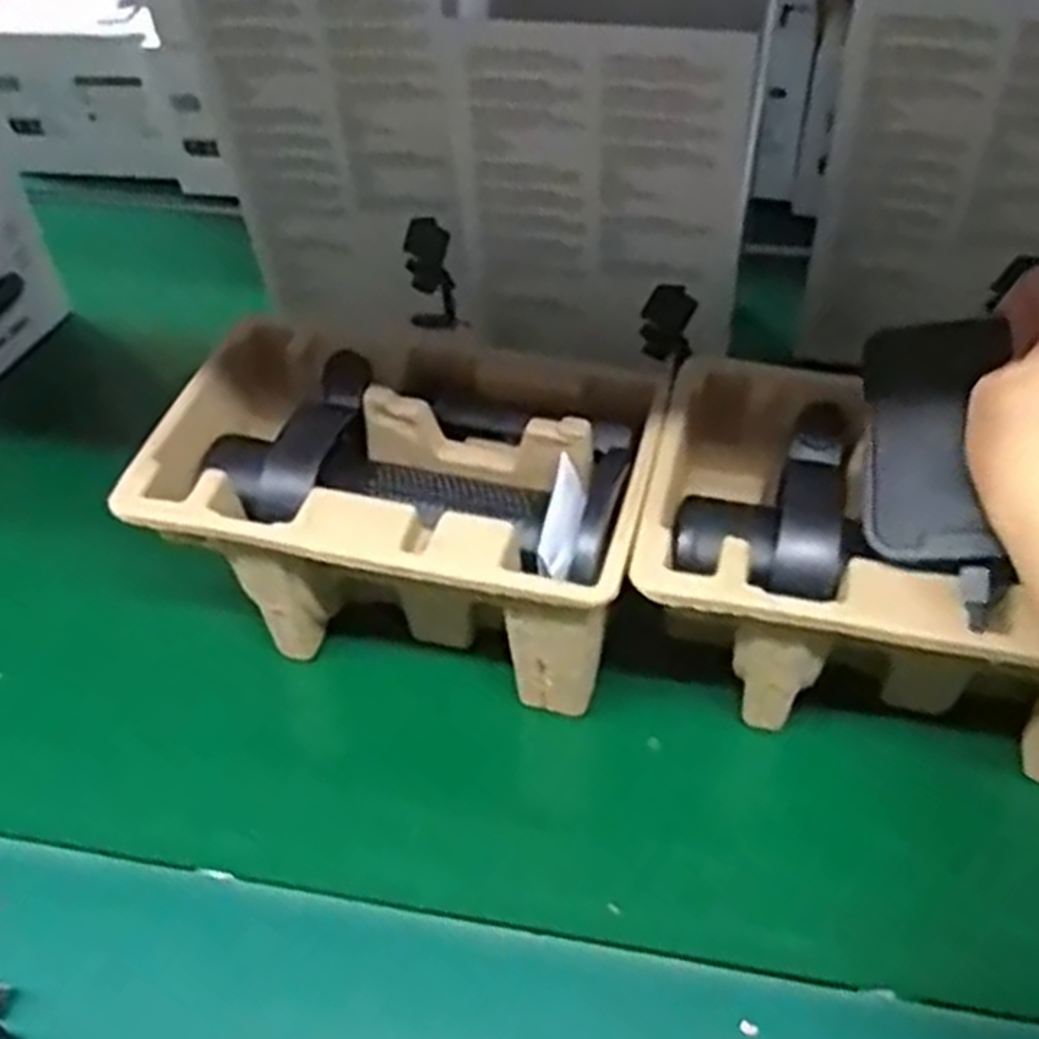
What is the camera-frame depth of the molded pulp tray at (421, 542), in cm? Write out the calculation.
Opposite edges: (119, 476), (625, 577)
Actual span parallel to the image plane ~ 24.9 cm
Apparent span = sqrt((625 - 119)**2 + (577 - 476)**2) = 516 px
Focal length ~ 1080 px
Depth = focal length * actual span / apparent span = 1080 * 24.9 / 516 = 52.1 cm
